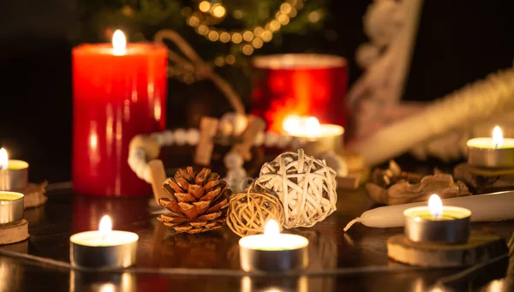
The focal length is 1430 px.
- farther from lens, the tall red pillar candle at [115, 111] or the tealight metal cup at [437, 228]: tall red pillar candle
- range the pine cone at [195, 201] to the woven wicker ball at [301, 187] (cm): 7
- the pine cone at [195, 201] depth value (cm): 88
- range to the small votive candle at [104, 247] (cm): 82
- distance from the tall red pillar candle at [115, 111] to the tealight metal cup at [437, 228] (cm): 30
